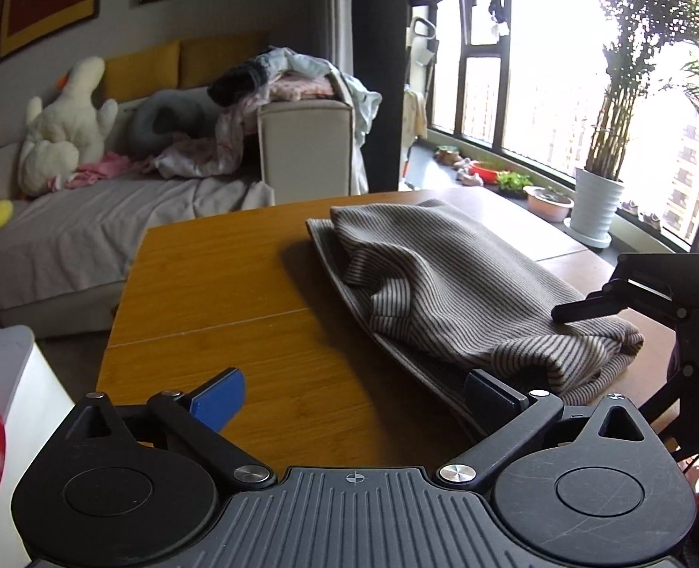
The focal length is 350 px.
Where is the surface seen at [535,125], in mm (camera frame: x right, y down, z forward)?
(1467, -1260, 2297)

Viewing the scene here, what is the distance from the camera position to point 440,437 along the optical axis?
0.642 feet

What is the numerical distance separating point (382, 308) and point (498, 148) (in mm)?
3054

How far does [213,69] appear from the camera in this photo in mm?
1231

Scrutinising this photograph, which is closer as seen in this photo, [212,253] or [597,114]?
[212,253]

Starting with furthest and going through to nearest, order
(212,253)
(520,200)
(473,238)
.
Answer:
(520,200) > (212,253) > (473,238)

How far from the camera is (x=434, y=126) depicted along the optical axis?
3.715m

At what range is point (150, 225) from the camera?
78.6 cm

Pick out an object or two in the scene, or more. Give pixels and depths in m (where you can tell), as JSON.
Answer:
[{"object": "white box", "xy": [6, 400]}, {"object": "grey-and-black striped knit garment", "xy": [446, 287], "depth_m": 0.277}, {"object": "grey sofa", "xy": [72, 222], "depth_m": 0.745}, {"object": "orange wooden table", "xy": [212, 306], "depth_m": 0.304}, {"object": "white plush toy", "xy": [62, 132]}, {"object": "potted plant", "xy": [596, 203], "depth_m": 1.489}]

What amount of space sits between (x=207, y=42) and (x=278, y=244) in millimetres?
1384

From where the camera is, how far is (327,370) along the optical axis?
24.4 centimetres

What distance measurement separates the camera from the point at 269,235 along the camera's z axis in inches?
16.84

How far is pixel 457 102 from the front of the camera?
3.173 meters

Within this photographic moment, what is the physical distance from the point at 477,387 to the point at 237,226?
1.311 ft

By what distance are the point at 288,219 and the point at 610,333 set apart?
0.402 metres

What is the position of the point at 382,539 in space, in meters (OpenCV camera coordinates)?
(0.005, 0.039, 0.043)

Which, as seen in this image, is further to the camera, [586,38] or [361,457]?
[586,38]

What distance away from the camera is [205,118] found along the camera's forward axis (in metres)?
1.143
